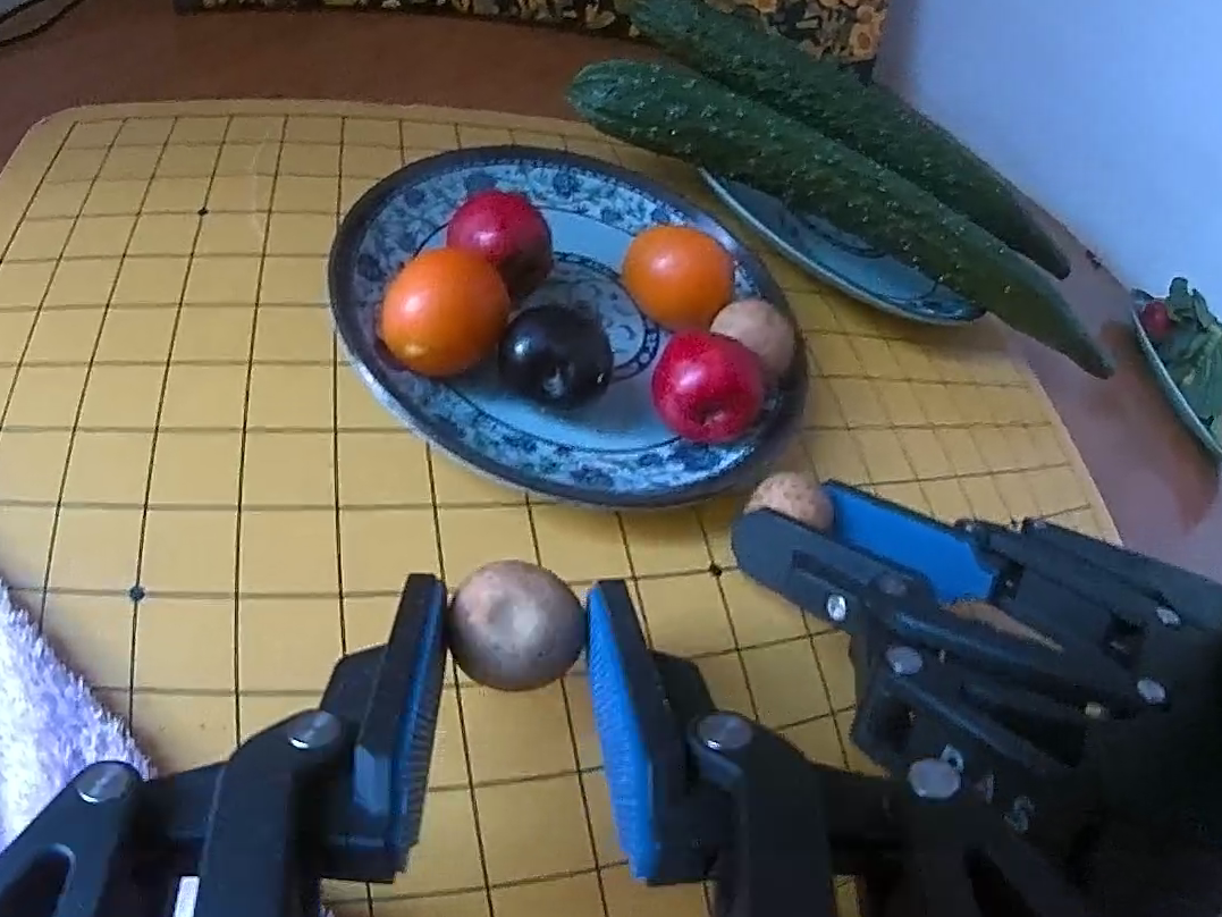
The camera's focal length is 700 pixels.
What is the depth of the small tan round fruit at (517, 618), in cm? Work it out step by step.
True size ≈ 2.2 cm
Opposite edges: (517, 561), (517, 690)
Size in pixels = 690 - 561 = 129 px
Depth = focal length × true size / size in pixels = 700 × 2.2 / 129 = 11.9 cm
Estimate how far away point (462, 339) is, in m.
0.169
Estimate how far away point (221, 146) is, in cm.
23.6
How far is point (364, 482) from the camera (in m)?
0.167
